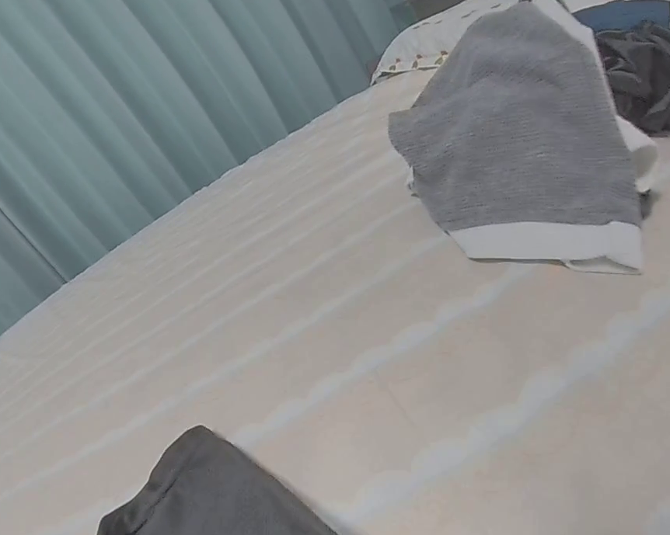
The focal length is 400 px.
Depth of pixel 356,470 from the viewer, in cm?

17.6

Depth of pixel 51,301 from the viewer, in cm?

92.1

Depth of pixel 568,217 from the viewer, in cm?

24.7

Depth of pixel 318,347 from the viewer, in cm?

26.8

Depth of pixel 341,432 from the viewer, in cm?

19.9

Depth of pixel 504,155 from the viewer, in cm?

27.5

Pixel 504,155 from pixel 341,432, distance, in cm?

20.5

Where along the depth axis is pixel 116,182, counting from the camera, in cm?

128.4

